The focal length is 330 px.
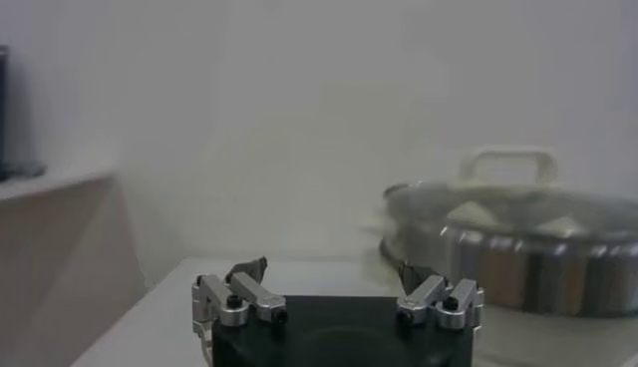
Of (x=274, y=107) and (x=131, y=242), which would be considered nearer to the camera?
(x=274, y=107)

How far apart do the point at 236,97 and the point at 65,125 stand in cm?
44.0

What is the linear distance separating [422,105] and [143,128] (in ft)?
2.147

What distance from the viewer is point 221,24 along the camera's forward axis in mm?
722

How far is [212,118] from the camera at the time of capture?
2.508ft

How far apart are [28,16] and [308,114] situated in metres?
0.686

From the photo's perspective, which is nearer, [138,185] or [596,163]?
[596,163]

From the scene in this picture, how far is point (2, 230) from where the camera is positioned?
71.8 cm

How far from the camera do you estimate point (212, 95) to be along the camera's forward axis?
75.4 centimetres

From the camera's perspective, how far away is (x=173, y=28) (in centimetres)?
73.2

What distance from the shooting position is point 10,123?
0.802 meters

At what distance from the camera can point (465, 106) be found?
0.713 meters

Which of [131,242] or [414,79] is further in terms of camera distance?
[131,242]

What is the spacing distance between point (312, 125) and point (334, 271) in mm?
327

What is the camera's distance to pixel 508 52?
684 millimetres

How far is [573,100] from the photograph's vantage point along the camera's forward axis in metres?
0.687

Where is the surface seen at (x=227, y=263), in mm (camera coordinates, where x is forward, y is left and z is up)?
(666, 189, -160)

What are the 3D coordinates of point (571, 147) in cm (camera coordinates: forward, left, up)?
(70.5, -54.5, 8.2)

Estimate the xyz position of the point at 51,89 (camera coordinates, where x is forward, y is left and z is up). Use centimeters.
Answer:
(78.3, 65.0, 23.0)

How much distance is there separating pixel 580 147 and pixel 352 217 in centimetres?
51.9

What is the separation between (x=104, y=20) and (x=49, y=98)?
0.780 feet
